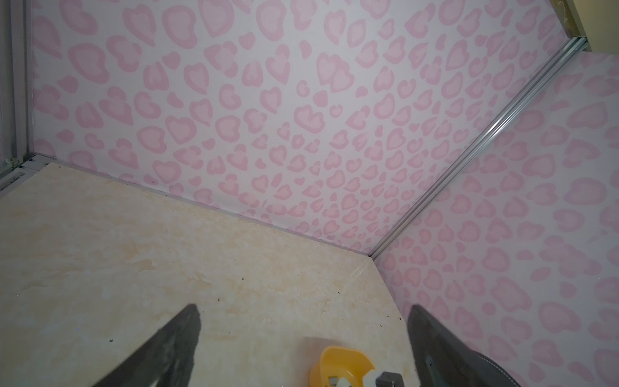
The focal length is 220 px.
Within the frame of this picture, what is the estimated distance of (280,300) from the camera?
57.6cm

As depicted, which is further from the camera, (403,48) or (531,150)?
(531,150)

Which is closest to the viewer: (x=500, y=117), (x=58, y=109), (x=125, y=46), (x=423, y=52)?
(x=125, y=46)

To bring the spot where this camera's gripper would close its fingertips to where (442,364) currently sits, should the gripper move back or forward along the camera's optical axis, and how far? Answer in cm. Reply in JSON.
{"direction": "back", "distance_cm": 2.2}

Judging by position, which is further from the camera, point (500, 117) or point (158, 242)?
point (500, 117)

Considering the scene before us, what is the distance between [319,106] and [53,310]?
0.667m

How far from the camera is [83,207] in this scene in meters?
0.481

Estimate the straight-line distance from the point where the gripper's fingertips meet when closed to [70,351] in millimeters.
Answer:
441

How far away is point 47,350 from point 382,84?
848mm

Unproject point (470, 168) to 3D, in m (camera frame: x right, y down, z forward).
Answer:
(0.637, -0.087, 0.810)

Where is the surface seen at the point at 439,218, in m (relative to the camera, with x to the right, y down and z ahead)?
(0.545, 0.094, 0.853)

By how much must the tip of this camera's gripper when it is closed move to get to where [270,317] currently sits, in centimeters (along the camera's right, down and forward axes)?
(-7.5, 23.1, 43.0)

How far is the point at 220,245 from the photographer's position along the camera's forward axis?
603 millimetres

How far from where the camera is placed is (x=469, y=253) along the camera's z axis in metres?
0.738

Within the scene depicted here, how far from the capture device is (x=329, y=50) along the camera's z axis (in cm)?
55.6

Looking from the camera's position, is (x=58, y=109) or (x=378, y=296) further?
(x=378, y=296)

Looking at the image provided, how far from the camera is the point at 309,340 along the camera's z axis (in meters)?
0.535

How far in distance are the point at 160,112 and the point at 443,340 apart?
0.664 meters

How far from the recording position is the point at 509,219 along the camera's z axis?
2.223 feet

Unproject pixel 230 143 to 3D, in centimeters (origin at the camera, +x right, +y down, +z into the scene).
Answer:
(-20.6, -13.5, 62.5)

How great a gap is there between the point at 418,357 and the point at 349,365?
1.817 feet

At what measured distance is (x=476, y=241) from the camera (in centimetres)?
73.2

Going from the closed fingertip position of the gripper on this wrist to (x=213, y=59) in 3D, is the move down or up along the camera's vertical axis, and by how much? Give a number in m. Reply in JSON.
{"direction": "up", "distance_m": 0.347}

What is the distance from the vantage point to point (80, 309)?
357 millimetres

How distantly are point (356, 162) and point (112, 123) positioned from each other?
27.49 inches

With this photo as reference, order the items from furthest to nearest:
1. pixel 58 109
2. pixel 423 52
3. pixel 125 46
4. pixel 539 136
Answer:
1. pixel 539 136
2. pixel 423 52
3. pixel 58 109
4. pixel 125 46

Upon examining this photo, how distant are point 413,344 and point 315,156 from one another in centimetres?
64.2
